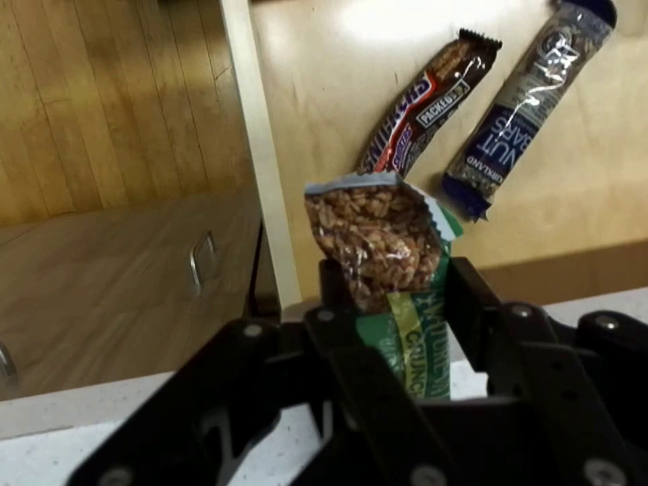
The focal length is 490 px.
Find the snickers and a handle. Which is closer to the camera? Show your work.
Snickers: pixel (426, 104), depth: about 32.5 cm
Handle: pixel (193, 262), depth: about 47.8 cm
Compare the depths: 32.5 < 47.8
Answer: snickers
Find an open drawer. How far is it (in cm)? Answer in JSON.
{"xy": [645, 169], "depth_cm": 36.2}
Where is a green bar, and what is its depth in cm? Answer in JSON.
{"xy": [389, 263], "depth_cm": 16.0}
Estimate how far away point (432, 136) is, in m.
0.343
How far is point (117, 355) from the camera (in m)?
0.365
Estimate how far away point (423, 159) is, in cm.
35.2
